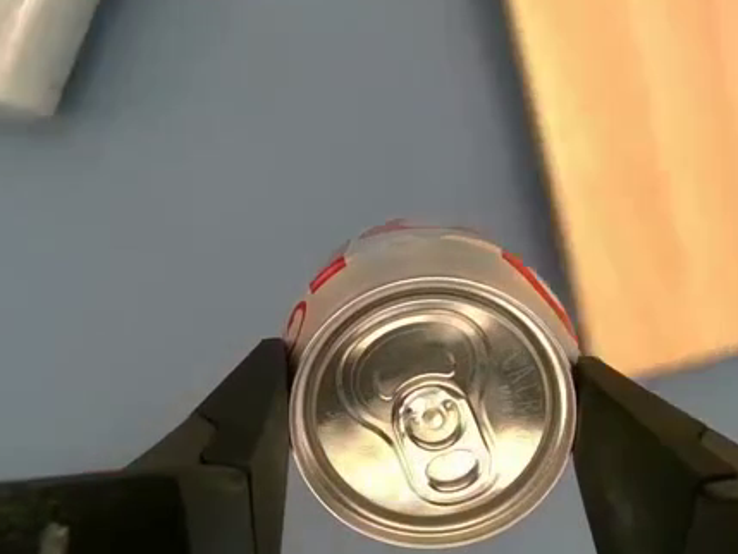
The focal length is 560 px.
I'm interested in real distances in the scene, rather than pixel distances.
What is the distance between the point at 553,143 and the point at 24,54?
0.702ft

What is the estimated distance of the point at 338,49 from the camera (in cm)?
27.6

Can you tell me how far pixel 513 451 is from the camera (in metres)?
0.099

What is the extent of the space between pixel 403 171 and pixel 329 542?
0.195 meters

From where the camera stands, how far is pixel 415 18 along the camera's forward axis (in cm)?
27.4

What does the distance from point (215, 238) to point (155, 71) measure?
0.087 m

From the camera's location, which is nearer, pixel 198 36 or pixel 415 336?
pixel 415 336

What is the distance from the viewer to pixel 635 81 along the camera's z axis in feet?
0.738

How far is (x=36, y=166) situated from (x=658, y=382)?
0.332 m

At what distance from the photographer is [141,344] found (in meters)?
0.287

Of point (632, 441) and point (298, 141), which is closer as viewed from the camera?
point (632, 441)

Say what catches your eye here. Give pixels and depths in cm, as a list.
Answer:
- silver canned beverage (434,406): 9.9 cm

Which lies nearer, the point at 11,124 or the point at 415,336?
the point at 415,336

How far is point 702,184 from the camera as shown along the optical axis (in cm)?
22.5

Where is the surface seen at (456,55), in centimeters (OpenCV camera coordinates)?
(4.3, -10.8, 27.4)

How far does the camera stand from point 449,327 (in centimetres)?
9.6

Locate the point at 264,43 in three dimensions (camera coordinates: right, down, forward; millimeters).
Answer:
(-51, -115, 278)

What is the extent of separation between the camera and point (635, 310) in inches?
8.97
